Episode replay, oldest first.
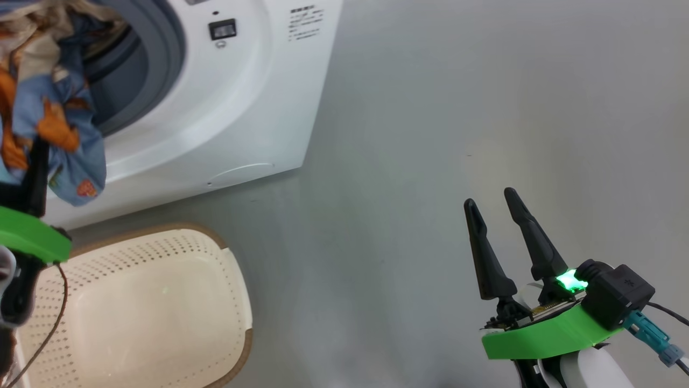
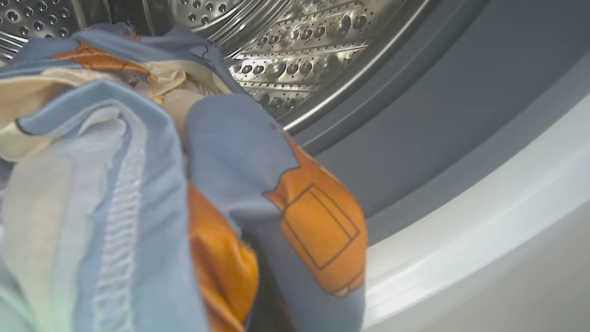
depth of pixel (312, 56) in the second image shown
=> Approximately 35.2 cm.
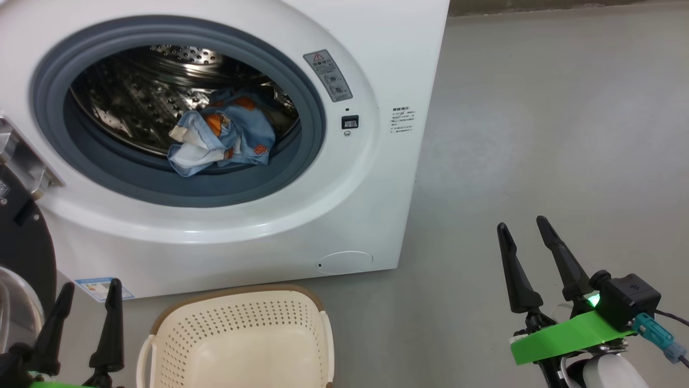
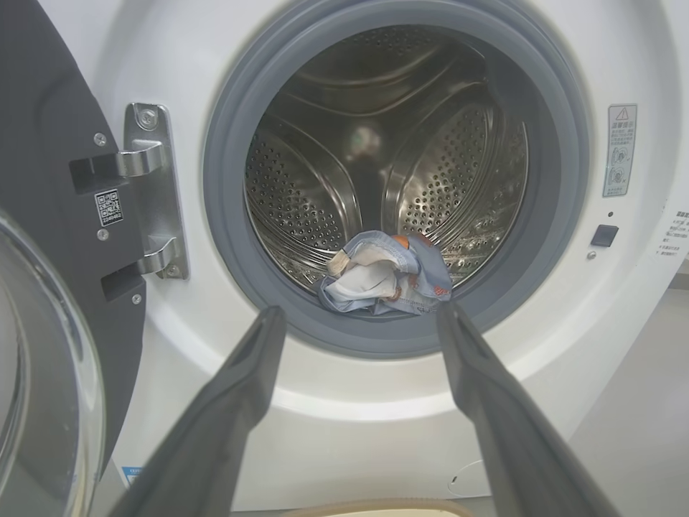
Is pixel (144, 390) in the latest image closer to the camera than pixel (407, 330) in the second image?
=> No.
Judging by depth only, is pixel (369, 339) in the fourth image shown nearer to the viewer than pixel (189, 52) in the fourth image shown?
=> No.
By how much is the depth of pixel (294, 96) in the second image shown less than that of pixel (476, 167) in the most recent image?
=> 22.8 cm.
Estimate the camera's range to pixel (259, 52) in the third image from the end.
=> Approximately 36.5 cm.
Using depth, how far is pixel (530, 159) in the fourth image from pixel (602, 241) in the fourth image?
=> Approximately 10.1 cm.
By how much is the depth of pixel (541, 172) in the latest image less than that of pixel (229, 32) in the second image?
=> 5.3 cm.
